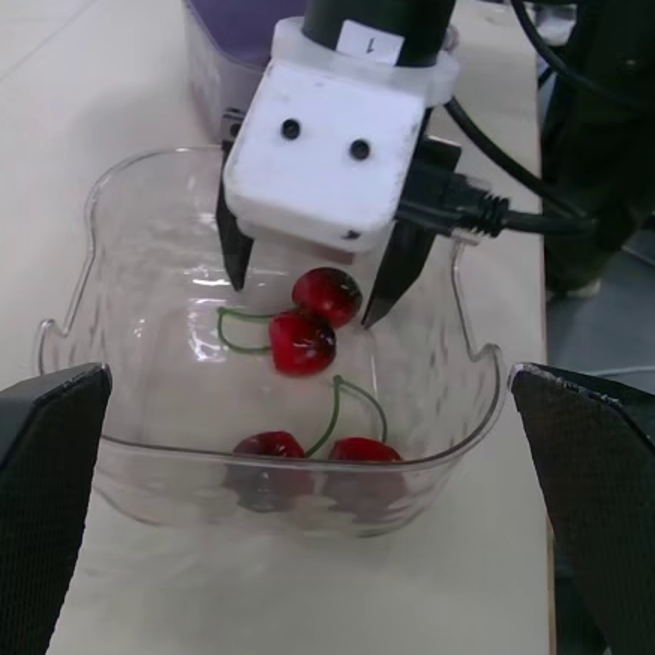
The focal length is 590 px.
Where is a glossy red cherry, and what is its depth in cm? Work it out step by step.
Location: (327, 293)
Edge pixels: (300, 277), (358, 311)
Size in the image = sqrt((358 - 300)^2 + (311 - 277)^2) = 67 px
Physical size ≈ 3.1 cm
Distance from the camera = focal length * physical size / size in the image = 590 * 3.1 / 67 = 27.3 cm
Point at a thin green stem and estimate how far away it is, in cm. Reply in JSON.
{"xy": [221, 312], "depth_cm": 29.1}
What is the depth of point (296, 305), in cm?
27.7
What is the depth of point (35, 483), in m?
0.070
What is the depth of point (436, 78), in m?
0.183
